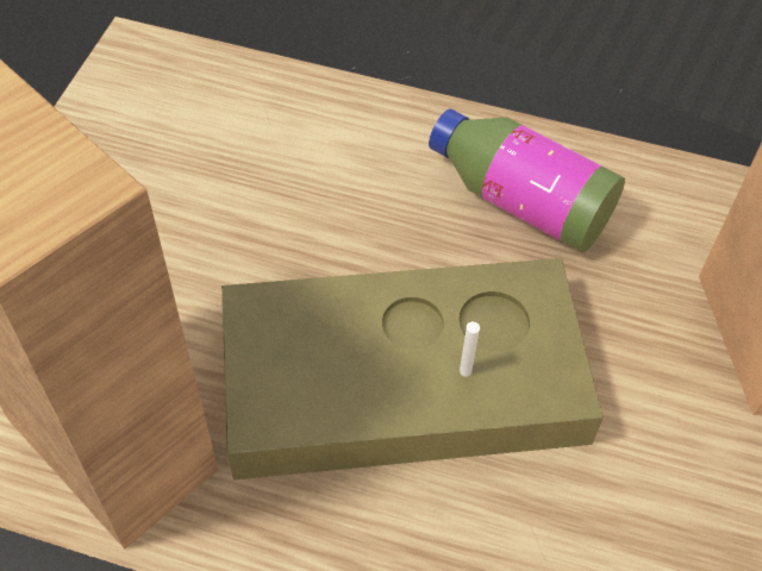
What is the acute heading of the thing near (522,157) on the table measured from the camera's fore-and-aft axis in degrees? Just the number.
56
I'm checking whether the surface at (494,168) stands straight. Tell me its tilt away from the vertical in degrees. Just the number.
38
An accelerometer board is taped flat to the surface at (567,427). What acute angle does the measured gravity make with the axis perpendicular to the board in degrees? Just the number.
90
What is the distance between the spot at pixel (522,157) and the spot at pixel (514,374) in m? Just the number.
0.15
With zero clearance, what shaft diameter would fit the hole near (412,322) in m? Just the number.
0.04
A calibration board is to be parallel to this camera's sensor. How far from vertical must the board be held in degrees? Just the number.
55
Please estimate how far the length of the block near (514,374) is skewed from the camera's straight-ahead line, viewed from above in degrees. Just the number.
82
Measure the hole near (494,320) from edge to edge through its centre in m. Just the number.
0.04
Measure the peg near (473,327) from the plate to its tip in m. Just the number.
0.05
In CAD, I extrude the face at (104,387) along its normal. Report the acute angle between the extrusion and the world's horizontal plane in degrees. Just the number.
0
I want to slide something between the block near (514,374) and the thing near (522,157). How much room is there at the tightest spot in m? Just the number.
0.02
